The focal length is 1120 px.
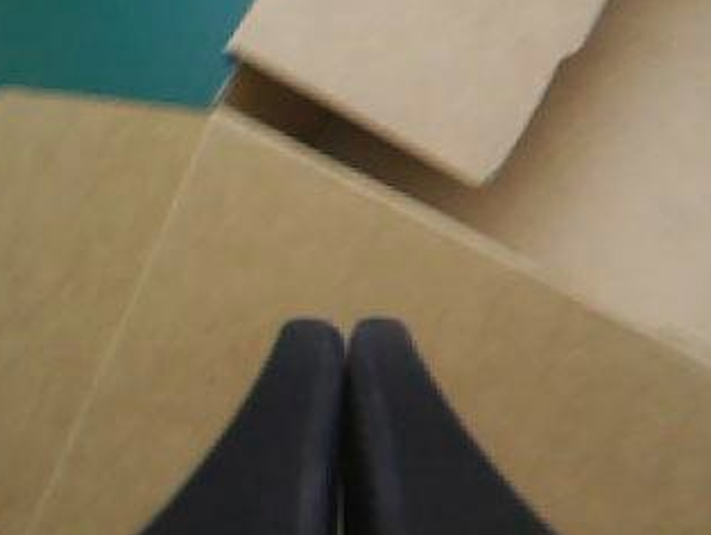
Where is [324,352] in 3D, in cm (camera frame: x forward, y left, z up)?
(11.1, 0.3, -0.8)

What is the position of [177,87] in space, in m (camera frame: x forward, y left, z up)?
(0.476, 0.077, 0.077)

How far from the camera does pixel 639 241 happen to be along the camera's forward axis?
421 millimetres

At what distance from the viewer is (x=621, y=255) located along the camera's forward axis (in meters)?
0.422

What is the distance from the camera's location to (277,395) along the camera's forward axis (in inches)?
4.01

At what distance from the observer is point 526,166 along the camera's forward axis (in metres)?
0.436

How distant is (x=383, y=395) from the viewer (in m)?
0.102

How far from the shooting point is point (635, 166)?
428 mm

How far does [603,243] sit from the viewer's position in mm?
424

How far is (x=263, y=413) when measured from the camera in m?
0.099

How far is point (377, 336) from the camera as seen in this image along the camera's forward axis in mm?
115
